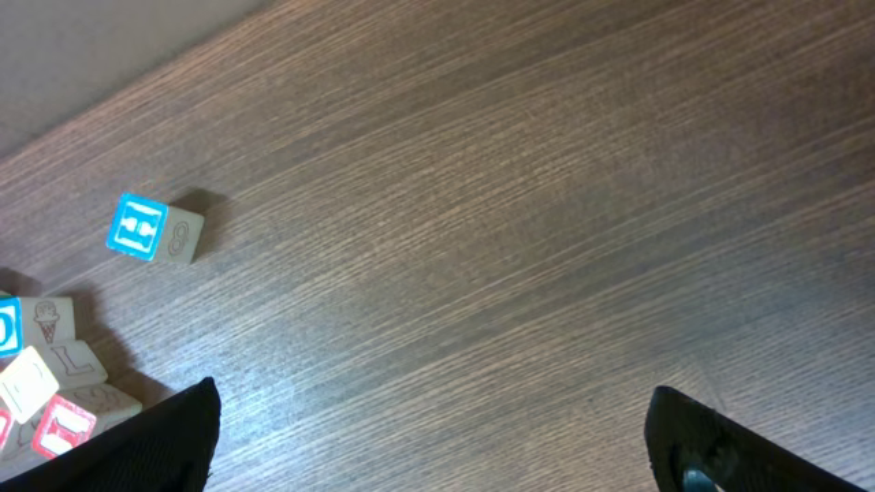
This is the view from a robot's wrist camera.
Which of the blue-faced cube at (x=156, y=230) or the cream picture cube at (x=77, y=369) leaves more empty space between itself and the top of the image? The cream picture cube
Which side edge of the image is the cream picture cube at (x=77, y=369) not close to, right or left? Right
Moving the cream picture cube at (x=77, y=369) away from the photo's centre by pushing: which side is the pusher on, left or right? Right
